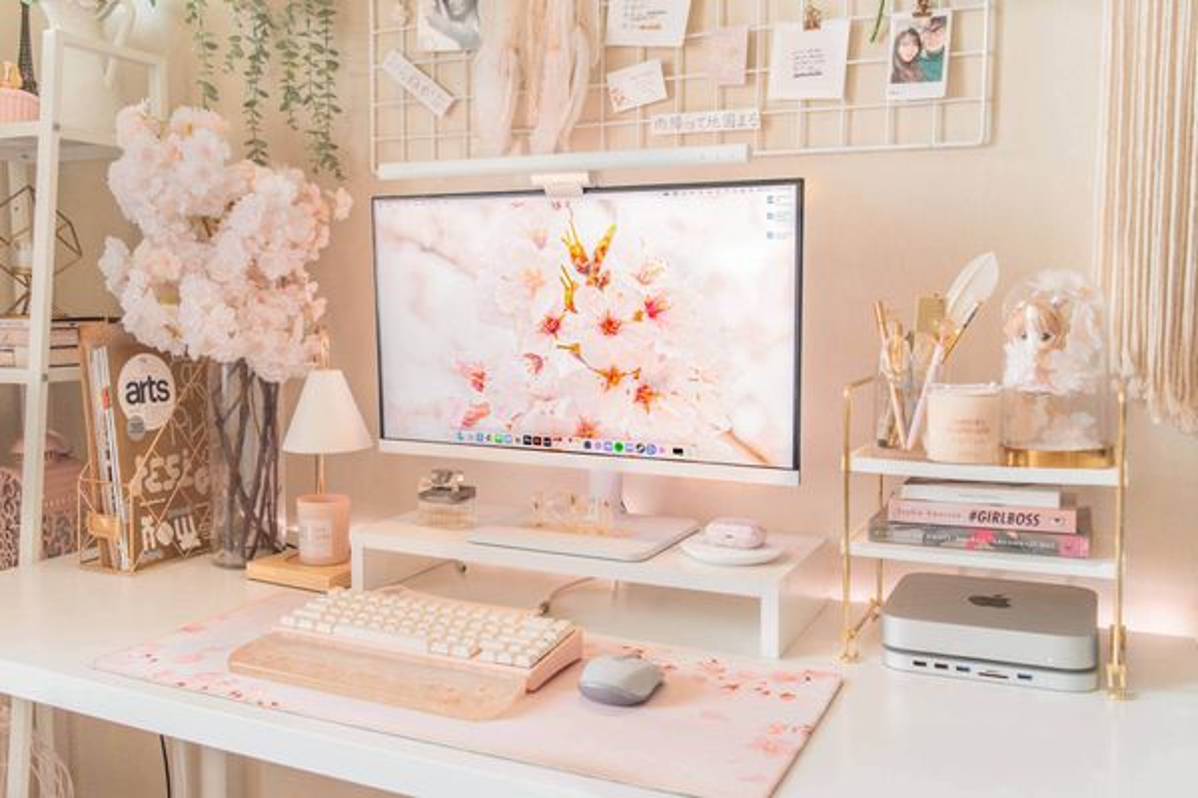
From the viewpoint of this photo, the glass vase seen at (244, 465) is 2.44 m away.
The computer monitor sits 2.21 m from the camera.
The scene depth at the white desk lamp is 2.33 m.
In this image, the depth of the white mechanical keyboard is roughly 2.00 m.
The 3D distance between the white mechanical keyboard seen at (440, 629) and the surface at (428, 344) comes to 0.48 m.
The camera is separated from the surface at (1001, 212) by 2.15 m.
The nearer to the camera, of the pink book seen at (985, 515) and the surface at (428, 344), is the pink book seen at (985, 515).
